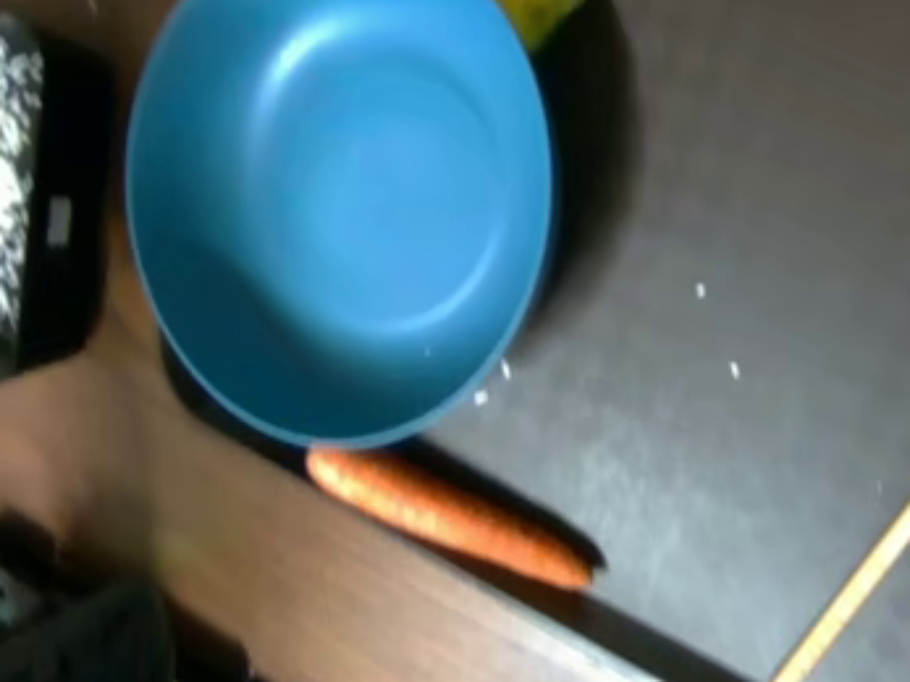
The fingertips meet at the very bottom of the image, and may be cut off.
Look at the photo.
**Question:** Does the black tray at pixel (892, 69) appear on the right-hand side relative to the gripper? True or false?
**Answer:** true

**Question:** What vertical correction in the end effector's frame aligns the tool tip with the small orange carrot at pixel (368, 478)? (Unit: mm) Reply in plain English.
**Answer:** You'd move 132 millimeters down.

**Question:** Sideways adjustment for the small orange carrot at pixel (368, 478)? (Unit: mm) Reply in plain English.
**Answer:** Probably 83 millimeters to the left.

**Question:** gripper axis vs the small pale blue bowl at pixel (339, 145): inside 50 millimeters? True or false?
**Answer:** false

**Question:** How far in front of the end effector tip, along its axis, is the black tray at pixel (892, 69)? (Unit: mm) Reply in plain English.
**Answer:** Close to 230 millimeters.

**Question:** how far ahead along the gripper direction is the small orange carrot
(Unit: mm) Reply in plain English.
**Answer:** About 231 millimeters.

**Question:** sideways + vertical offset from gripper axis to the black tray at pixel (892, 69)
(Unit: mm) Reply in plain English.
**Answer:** Shift 111 millimeters to the right and 35 millimeters up.

